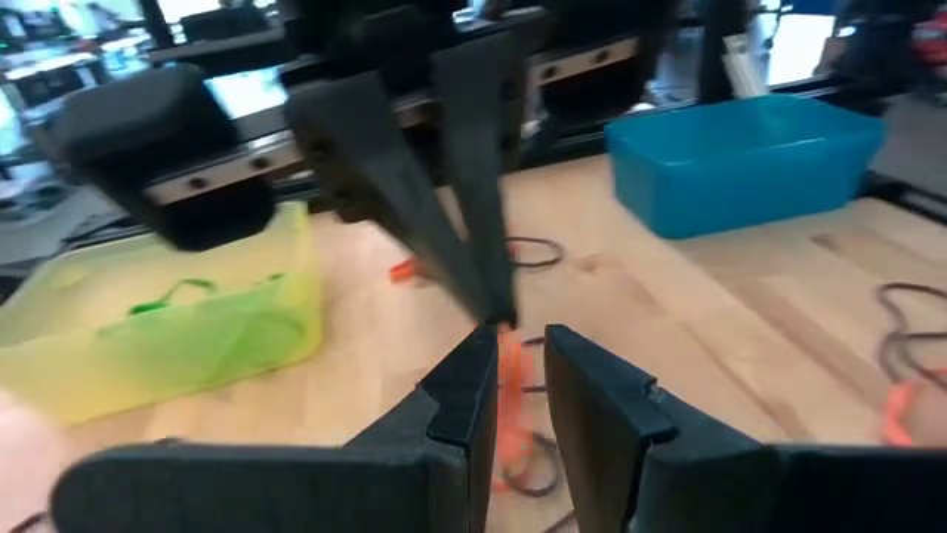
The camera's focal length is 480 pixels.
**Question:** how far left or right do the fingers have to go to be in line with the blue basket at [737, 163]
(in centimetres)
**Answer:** Right by 17.8 centimetres.

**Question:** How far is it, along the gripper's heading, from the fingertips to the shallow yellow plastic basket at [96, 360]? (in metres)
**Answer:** Approximately 0.140 metres.

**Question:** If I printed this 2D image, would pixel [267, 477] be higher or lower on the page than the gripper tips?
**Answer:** Lower.

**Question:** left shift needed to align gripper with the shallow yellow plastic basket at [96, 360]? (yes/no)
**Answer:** Yes.

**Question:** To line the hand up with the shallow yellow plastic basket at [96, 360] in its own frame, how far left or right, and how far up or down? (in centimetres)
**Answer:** Left by 22.8 centimetres; down by 8.5 centimetres.

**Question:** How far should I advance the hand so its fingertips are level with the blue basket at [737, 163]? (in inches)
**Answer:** Approximately 10.1 inches.

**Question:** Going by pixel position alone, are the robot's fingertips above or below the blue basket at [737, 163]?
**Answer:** Below.

